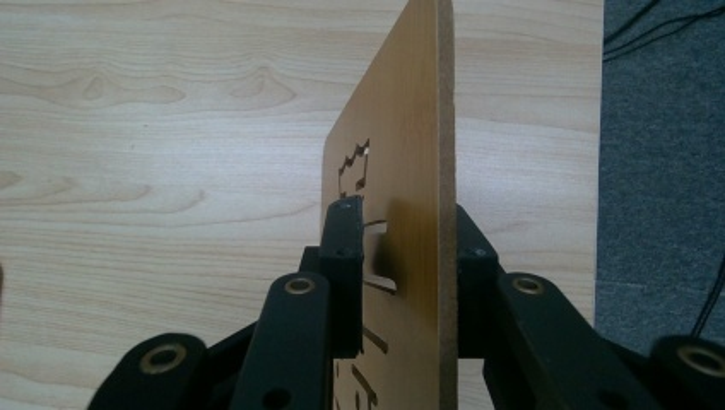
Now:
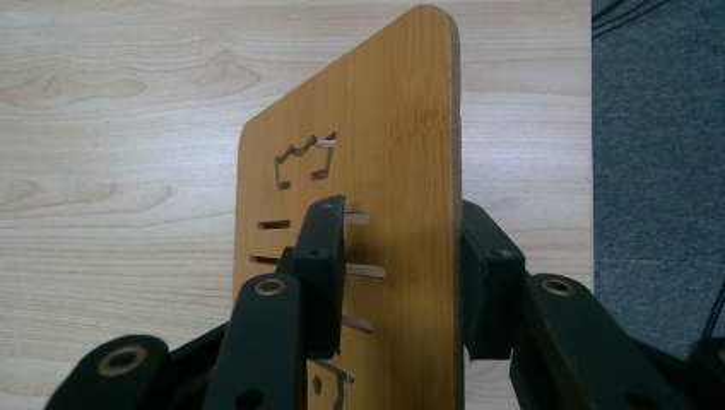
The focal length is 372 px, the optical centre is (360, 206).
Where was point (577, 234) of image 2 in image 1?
[581, 258]
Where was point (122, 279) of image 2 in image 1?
[151, 276]
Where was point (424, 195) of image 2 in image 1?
moved
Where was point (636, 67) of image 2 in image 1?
[630, 98]
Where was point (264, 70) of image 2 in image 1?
[299, 88]
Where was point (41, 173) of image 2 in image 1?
[78, 170]
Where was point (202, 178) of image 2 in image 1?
[235, 185]
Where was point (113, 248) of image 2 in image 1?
[144, 246]
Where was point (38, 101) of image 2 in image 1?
[79, 101]
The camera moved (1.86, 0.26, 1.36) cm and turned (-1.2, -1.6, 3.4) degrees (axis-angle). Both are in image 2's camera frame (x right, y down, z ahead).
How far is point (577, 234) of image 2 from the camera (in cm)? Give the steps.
In image 1: (581, 258)
Lens distortion: small
With the camera's turn undone = (581, 258) rotated by (1.2, 1.6, -3.4) degrees = (597, 237)
Disparity in x = 597 - 577 = 20 px
Pixels from centre = 597 - 360 = 237 px
Depth = (focal length * move right - pixels from centre * move ahead) / disparity = (372 * 1.86 - 237 * 1.36) / 20 = (691.92 - 322.32) / 20 = 369.6 / 20 = 18.5 cm
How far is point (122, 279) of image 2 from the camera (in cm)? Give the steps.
In image 1: (151, 276)
Lens distortion: small
With the camera's turn undone = (151, 276) rotated by (1.2, 1.6, -3.4) degrees = (169, 279)
Disparity in x = 169 - 122 = 47 px
Pixels from centre = 169 - 360 = -191 px
Depth = (focal length * move right - pixels from centre * move ahead) / disparity = (372 * 1.86 - (-191) * 1.36) / 47 = (691.92 - (-259.76)) / 47 = 951.68 / 47 = 20.2 cm
